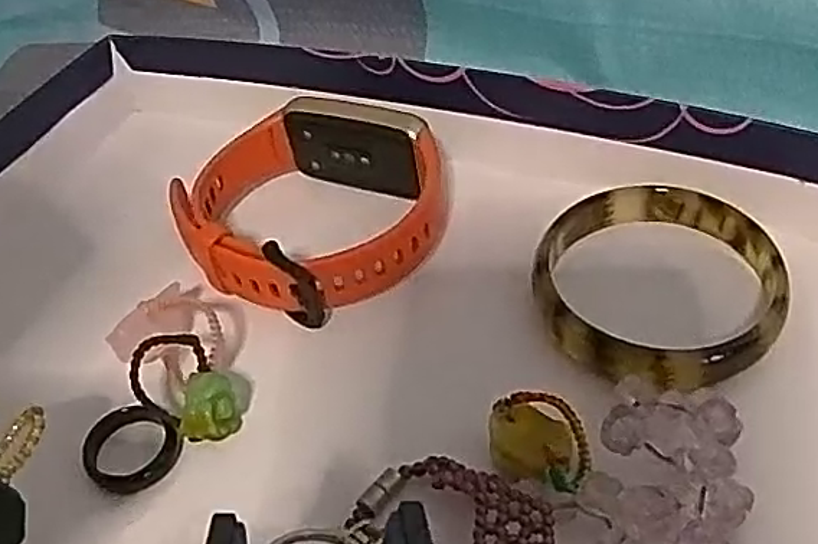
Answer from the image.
Before I do anything, I need to know how wide the orange watch seen at (340, 141) is. (Unit: centimeters) Format: JSON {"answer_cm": 6.7}
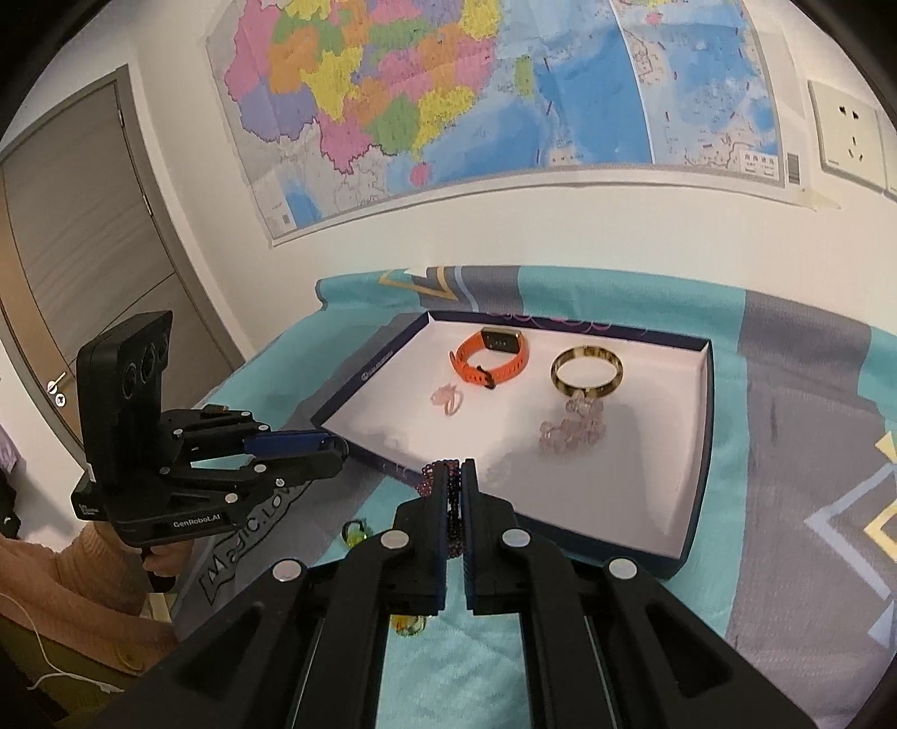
Before I do anything, I need to know how wide the watch seen at (496, 340) is. (Unit: centimeters) Format: JSON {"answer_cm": 6.8}
